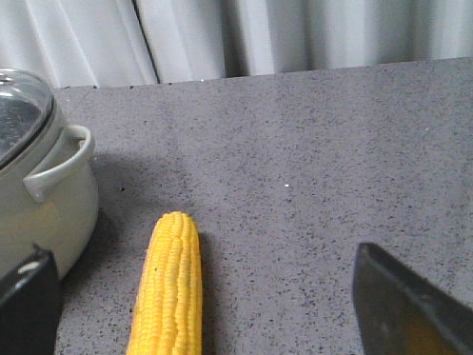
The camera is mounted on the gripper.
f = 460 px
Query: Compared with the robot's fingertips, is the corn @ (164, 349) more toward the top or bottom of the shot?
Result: bottom
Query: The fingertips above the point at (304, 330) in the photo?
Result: yes
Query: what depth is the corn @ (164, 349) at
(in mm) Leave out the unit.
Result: 290
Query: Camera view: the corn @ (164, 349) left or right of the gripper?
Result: left
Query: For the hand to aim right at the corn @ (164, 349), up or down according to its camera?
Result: down
